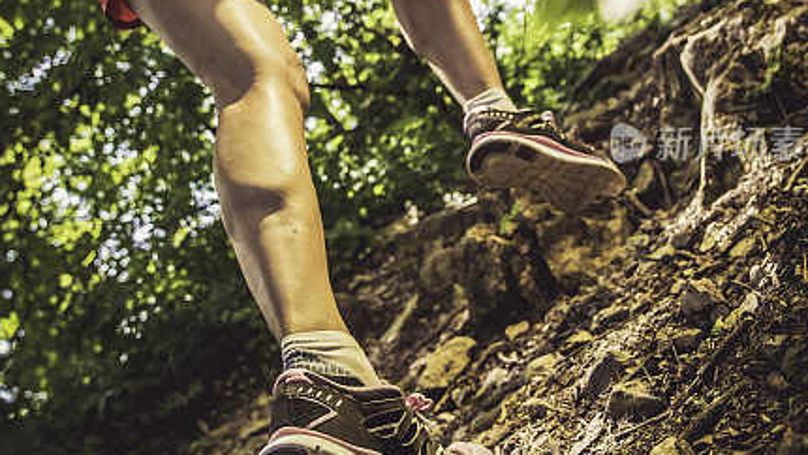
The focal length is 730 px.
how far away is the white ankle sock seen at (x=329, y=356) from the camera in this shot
0.755 m
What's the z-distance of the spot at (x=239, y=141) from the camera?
0.828 m
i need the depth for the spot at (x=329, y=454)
0.701 m
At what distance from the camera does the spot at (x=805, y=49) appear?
1.096 m
